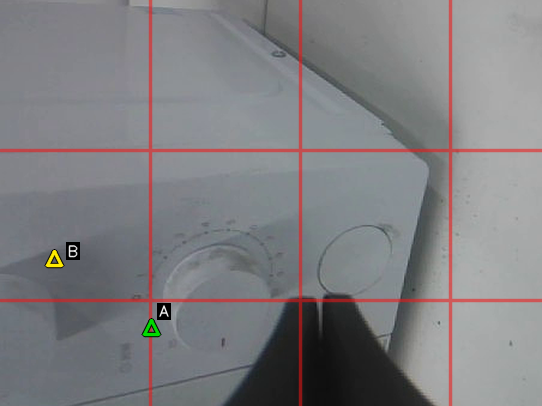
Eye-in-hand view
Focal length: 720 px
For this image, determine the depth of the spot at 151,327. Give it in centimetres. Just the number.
21.7

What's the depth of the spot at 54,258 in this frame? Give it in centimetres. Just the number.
19.4

